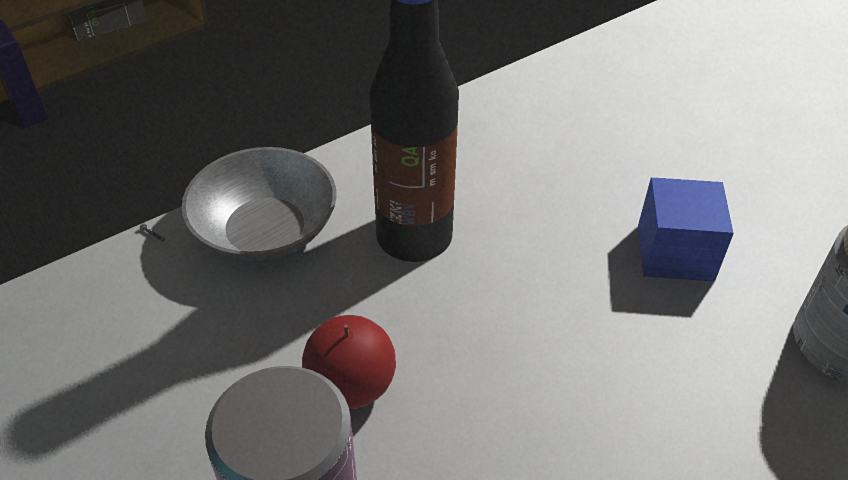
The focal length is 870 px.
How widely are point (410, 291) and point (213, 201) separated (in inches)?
6.90

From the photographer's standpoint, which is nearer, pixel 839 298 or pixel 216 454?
pixel 216 454

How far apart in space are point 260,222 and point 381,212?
107 millimetres

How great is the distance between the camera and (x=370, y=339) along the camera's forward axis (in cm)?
54.9

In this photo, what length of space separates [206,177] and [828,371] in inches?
18.66

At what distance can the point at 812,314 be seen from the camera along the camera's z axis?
0.584m

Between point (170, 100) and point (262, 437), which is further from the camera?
point (170, 100)

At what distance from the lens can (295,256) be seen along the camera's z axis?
66.7 centimetres

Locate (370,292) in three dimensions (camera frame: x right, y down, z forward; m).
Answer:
(-0.040, 0.039, 0.644)

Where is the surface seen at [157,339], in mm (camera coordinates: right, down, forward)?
(-187, 70, 613)

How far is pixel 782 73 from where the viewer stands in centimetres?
83.1

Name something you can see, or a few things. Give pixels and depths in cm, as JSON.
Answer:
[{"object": "cube", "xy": [684, 229], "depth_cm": 61.6}]

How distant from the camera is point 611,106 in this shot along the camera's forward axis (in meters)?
0.795

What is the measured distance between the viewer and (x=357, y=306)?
2.082 feet

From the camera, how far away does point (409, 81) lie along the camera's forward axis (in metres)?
0.552

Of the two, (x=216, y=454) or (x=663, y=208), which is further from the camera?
(x=663, y=208)

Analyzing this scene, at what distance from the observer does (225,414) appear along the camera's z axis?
44.6 centimetres

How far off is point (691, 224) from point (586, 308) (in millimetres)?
95
